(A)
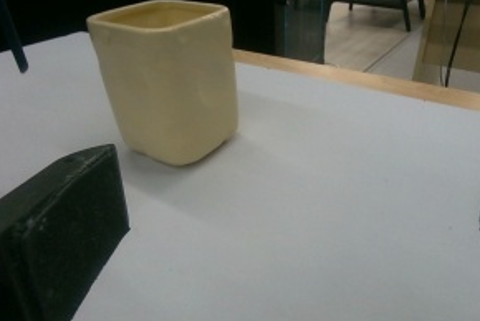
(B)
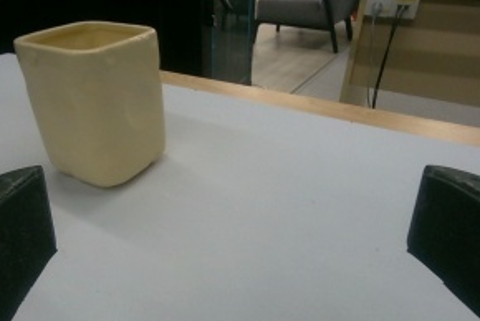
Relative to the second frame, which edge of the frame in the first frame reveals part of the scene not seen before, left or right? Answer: left
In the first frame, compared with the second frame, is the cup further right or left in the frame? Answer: right
